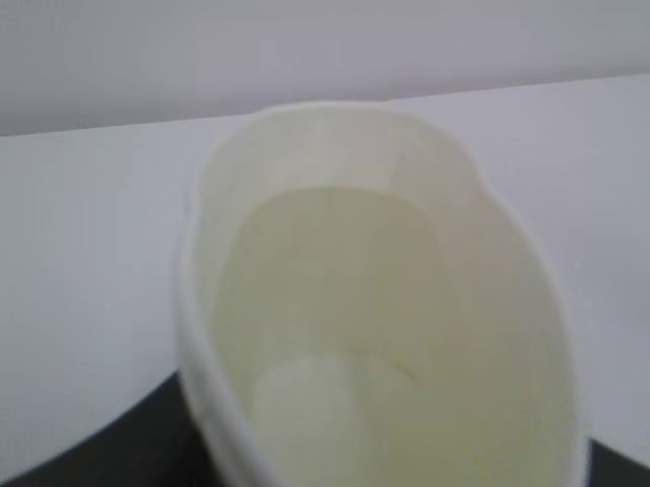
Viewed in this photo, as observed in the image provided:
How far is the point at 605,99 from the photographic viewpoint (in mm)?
409

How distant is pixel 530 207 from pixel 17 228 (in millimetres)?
249

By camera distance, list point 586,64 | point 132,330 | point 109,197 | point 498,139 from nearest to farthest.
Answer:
point 132,330
point 109,197
point 498,139
point 586,64

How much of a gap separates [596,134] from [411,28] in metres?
0.149

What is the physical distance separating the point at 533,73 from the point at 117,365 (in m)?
0.405

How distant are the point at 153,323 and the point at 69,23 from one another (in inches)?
7.82

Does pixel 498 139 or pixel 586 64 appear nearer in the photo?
pixel 498 139

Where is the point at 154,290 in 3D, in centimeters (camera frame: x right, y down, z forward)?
(-6.7, 2.5, 19.7)

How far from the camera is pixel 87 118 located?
0.320 m

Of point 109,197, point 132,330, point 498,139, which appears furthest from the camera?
point 498,139

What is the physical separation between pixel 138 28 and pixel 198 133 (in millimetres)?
69

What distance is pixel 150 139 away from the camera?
29.6 cm

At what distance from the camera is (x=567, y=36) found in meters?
0.418

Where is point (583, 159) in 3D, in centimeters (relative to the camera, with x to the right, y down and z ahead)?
(16.3, -4.3, 31.9)

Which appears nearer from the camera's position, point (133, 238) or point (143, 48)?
point (133, 238)

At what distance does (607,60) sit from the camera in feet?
1.478

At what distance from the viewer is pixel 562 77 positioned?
0.447 m

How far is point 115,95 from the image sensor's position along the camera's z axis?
31.8cm

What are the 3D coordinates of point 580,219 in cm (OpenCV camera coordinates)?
(13.3, -0.4, 26.3)

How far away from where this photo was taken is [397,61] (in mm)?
374

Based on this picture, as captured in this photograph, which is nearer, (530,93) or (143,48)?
(143,48)

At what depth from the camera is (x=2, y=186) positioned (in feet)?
0.806

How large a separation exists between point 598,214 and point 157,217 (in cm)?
22.6
